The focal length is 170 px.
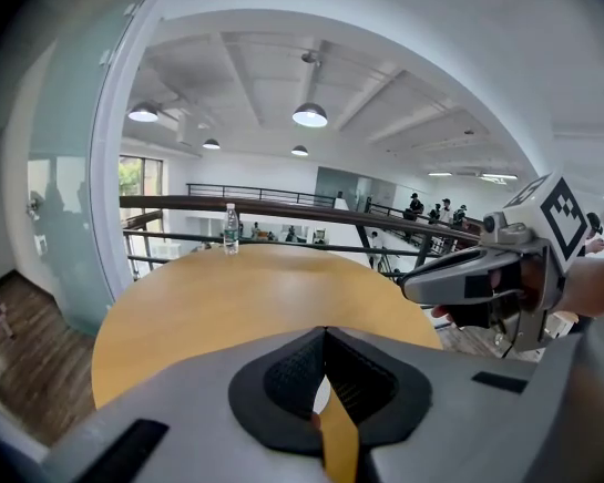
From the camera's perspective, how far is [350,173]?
6159 mm

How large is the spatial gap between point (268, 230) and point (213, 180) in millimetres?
2980

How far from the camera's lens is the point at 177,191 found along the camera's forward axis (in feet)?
17.311

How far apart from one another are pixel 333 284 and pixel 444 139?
19.721 ft

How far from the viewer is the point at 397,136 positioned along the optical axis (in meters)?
4.651

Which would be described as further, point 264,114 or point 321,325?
point 264,114

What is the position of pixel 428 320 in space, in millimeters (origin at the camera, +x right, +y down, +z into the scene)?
(391, 253, 406)

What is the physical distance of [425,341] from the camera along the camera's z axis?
1.090 ft

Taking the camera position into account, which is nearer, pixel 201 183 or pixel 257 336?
pixel 257 336

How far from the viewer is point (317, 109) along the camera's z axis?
2.048 metres

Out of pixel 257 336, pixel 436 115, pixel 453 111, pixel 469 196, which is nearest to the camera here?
pixel 257 336

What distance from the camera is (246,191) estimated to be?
240.89 inches

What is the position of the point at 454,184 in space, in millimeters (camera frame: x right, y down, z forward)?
(6240, -2421, 5029)

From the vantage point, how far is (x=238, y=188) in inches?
239.35

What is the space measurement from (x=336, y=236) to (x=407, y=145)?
14.644ft

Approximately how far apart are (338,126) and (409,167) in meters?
3.627

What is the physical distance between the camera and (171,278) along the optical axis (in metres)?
0.512

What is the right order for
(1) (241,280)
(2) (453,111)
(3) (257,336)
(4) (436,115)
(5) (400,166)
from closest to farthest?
1. (3) (257,336)
2. (1) (241,280)
3. (2) (453,111)
4. (4) (436,115)
5. (5) (400,166)

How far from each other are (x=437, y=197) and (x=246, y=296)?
849.9 centimetres

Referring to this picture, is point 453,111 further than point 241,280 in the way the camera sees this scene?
Yes

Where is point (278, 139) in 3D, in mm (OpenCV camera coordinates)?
(-929, -3812, 5664)

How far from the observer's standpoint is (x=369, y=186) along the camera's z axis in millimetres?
6333

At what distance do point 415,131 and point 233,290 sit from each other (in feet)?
19.961
